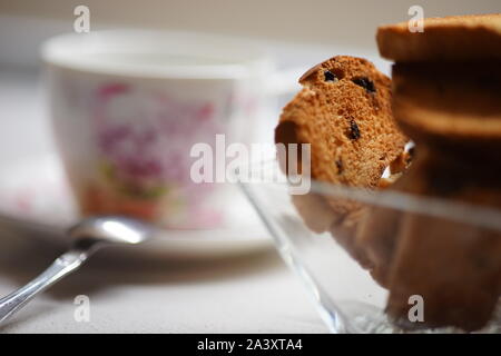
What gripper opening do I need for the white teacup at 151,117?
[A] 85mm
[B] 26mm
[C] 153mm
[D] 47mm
[A] 85mm
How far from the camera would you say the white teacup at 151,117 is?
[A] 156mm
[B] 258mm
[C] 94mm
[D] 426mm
[D] 426mm
